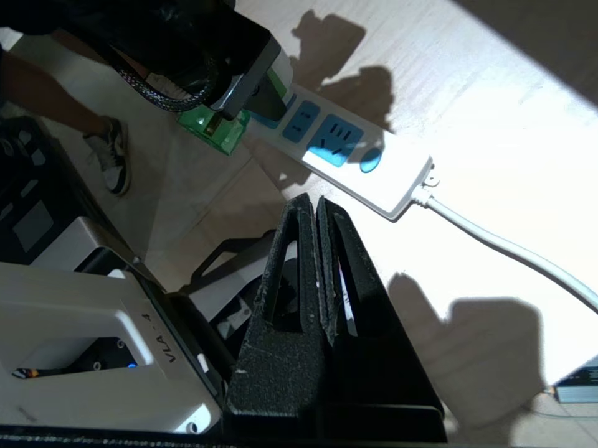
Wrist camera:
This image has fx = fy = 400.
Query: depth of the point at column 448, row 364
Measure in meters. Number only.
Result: 0.297
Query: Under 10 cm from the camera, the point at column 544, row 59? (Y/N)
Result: N.
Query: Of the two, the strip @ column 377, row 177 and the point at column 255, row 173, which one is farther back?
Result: point at column 255, row 173
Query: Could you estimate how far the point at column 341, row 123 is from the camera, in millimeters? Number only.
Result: 317
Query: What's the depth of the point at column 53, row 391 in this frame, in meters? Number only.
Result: 0.272
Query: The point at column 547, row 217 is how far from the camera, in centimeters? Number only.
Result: 28.7
